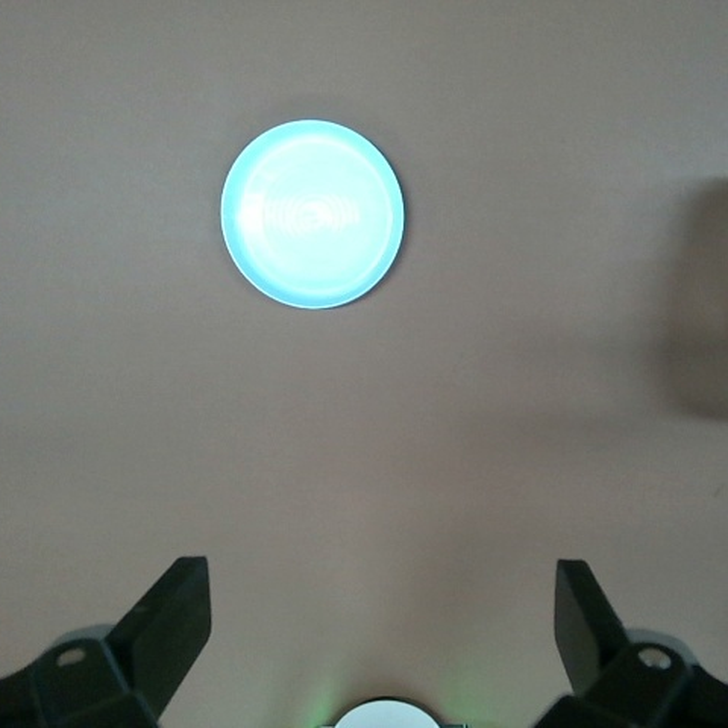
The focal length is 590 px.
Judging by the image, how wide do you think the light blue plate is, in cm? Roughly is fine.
18 cm
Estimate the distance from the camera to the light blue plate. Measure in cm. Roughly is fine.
59 cm
